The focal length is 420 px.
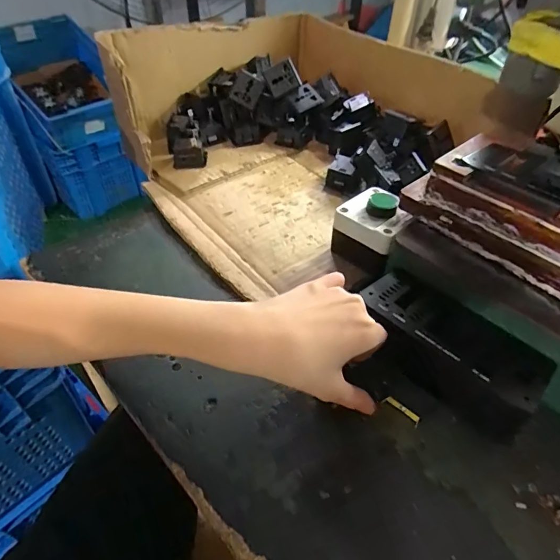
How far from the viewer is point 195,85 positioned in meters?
0.614

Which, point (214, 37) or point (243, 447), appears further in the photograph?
point (214, 37)

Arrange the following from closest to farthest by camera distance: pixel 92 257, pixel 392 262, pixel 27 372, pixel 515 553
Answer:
pixel 515 553
pixel 392 262
pixel 92 257
pixel 27 372

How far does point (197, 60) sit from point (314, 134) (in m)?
0.192

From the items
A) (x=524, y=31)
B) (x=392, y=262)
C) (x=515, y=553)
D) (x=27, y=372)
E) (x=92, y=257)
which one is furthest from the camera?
(x=27, y=372)

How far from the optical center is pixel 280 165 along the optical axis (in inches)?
21.82

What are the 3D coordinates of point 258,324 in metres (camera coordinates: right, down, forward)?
(-0.014, 0.028, 0.264)

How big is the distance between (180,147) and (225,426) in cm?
35.5

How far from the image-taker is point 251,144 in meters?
0.585

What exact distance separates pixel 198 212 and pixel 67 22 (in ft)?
4.527

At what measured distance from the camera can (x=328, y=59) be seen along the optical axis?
24.90 inches

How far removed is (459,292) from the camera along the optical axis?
1.143 feet

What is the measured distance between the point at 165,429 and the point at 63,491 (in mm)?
267

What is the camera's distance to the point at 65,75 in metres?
1.559

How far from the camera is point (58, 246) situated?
17.03 inches

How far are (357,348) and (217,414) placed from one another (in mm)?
122

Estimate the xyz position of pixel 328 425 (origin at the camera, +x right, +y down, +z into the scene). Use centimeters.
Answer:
(3.6, 10.9, 31.4)

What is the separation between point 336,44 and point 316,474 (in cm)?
58.3

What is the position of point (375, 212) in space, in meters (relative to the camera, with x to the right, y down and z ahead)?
(0.093, -0.066, 0.407)

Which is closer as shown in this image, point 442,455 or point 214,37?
point 442,455

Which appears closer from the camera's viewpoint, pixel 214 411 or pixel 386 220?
pixel 214 411

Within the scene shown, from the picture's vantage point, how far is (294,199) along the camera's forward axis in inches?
19.77

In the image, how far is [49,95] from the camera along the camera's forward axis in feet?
4.992
